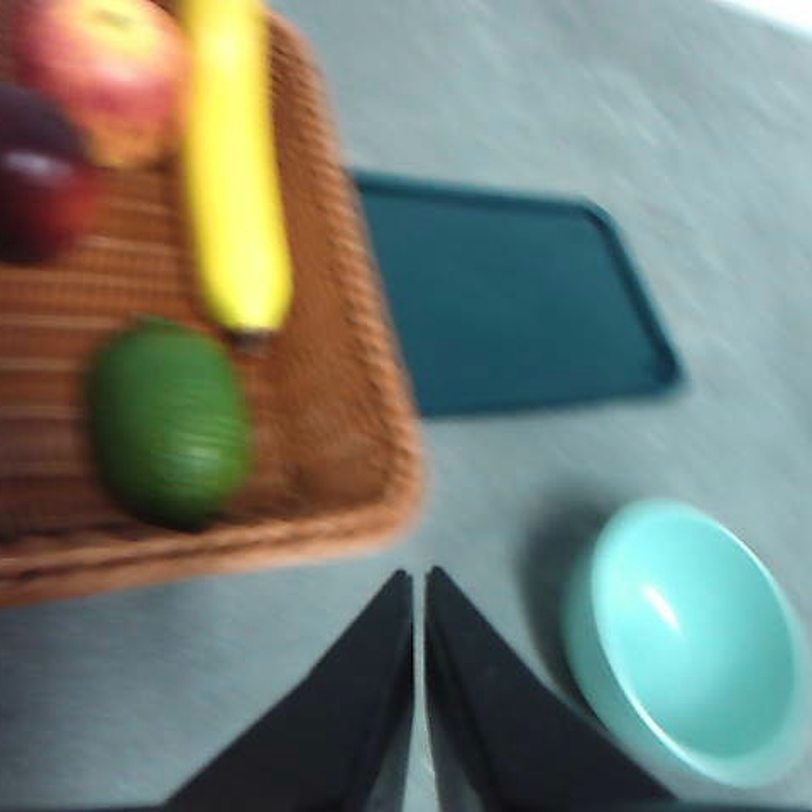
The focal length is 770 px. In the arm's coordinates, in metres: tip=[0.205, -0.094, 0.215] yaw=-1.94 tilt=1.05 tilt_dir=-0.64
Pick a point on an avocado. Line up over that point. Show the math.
Avocado: pixel (171, 422)
Where the gripper would land: (180, 800)
Offset right in the picture ≈ -0.036 m
Offset up in the picture ≈ 0.107 m
Picture right, in the arm's axes = (cos(yaw), sin(yaw)) = (cos(-1.94), sin(-1.94)) = (-0.361, -0.933)
Picture up, in the arm's axes = (-sin(yaw), cos(yaw)) = (0.933, -0.361)
Move = offset right * picture right + offset up * picture up = -0.036 * (-0.361, -0.933) + 0.107 * (0.933, -0.361) = (0.113, -0.005) m
Goal = tip + move = (0.205, -0.094) + (0.113, -0.005) = (0.318, -0.099) m
Distance to move = sqrt(0.113^2 + (-0.005)^2) = 0.113 m
Already lined up (within 0.02 m)? 0.113 >= 0.02, so no
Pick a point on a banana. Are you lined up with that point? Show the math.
Banana: pixel (237, 168)
Where the gripper would land: (180, 800)
Offset right in the picture ≈ -0.033 m (measured parallel to the ground, though from here the point appears right of the landing spot)
Offset up in the picture ≈ 0.248 m
Picture right, in the arm's axes = (cos(yaw), sin(yaw)) = (cos(-1.94), sin(-1.94)) = (-0.361, -0.933)
Picture up, in the arm's axes = (-sin(yaw), cos(yaw)) = (0.933, -0.361)
Move = offset right * picture right + offset up * picture up = -0.033 * (-0.361, -0.933) + 0.248 * (0.933, -0.361) = (0.243, -0.059) m
Goal = tip + move = (0.205, -0.094) + (0.243, -0.059) = (0.448, -0.153) m
Distance to move = sqrt(0.243^2 + (-0.059)^2) = 0.250 m
Lined up (within 0.02 m)? 0.250 >= 0.02, so no
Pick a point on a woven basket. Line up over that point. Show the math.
Woven basket: pixel (356, 506)
Where the gripper would land: (180, 800)
Offset right in the picture ≈ 0.037 m
Offset up in the picture ≈ 0.095 m
Picture right, in the arm's axes = (cos(yaw), sin(yaw)) = (cos(-1.94), sin(-1.94)) = (-0.361, -0.933)
Picture up, in the arm's axes = (-sin(yaw), cos(yaw)) = (0.933, -0.361)
Move = offset right * picture right + offset up * picture up = 0.037 * (-0.361, -0.933) + 0.095 * (0.933, -0.361) = (0.075, -0.069) m
Goal = tip + move = (0.205, -0.094) + (0.075, -0.069) = (0.280, -0.163) m
Distance to move = sqrt(0.075^2 + (-0.069)^2) = 0.102 m
Already lined up (within 0.02 m)? 0.102 >= 0.02, so no
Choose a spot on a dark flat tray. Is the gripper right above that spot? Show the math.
Dark flat tray: pixel (499, 298)
Where the gripper would land: (180, 800)
Offset right in the picture ≈ 0.139 m
Offset up in the picture ≈ 0.286 m
Picture right, in the arm's axes = (cos(yaw), sin(yaw)) = (cos(-1.94), sin(-1.94)) = (-0.361, -0.933)
Picture up, in the arm's axes = (-sin(yaw), cos(yaw)) = (0.933, -0.361)
Move = offset right * picture right + offset up * picture up = 0.139 * (-0.361, -0.933) + 0.286 * (0.933, -0.361) = (0.217, -0.233) m
Goal = tip + move = (0.205, -0.094) + (0.217, -0.233) = (0.422, -0.327) m
Distance to move = sqrt(0.217^2 + (-0.233)^2) = 0.318 m
Lined up (within 0.02 m)? 0.318 >= 0.02, so no
